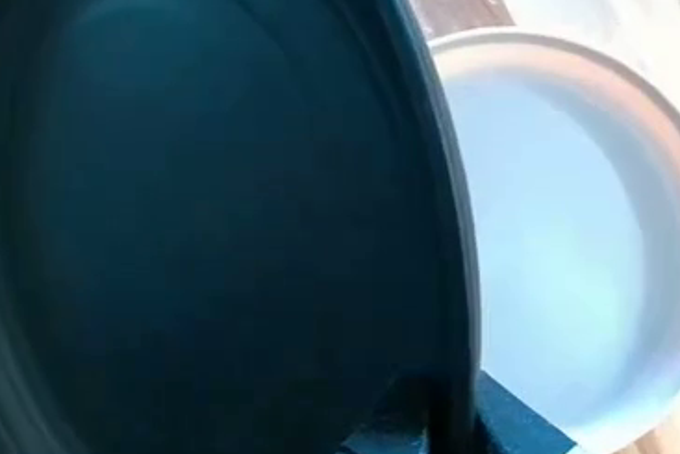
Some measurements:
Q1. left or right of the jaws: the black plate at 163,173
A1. The answer is left.

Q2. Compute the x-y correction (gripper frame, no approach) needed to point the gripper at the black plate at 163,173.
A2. Go 2.3 inches to the left and 1.4 inches up.

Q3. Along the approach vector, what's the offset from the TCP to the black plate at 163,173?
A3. 1.4 inches more.

